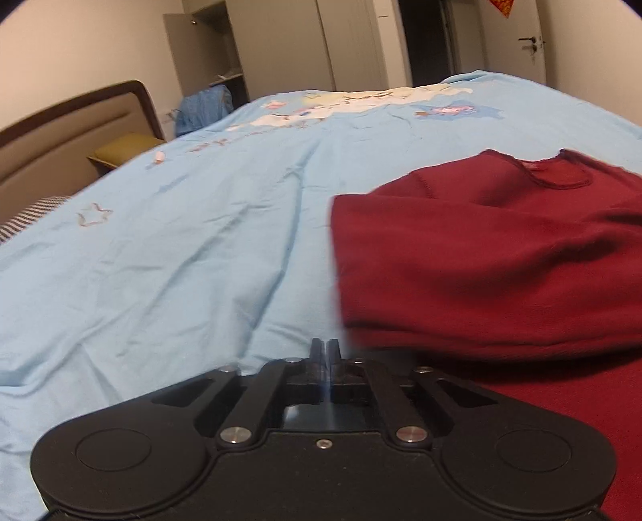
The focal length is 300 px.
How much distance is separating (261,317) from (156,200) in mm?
386

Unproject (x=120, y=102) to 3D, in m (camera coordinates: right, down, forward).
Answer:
(-1.283, -1.081, 1.305)

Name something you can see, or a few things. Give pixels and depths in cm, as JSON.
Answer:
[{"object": "sweater", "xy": [482, 261], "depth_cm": 13.3}]

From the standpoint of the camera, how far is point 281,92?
94.14 inches

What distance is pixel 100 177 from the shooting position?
1.201 m

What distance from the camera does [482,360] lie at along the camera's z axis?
10.8 cm

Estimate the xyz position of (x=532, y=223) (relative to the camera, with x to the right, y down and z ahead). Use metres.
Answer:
(0.130, -0.033, 0.154)

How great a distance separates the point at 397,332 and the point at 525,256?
76 mm

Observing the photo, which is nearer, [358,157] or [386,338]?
[386,338]

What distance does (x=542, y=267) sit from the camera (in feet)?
0.403

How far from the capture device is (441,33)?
2.842 m

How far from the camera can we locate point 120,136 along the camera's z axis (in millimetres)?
1288

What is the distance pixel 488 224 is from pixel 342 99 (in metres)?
1.228

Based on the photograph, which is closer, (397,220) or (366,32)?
(397,220)

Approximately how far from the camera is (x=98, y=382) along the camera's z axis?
0.139 m

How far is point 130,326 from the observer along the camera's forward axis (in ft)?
0.581

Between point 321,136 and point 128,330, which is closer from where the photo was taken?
point 128,330

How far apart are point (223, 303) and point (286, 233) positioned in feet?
0.312
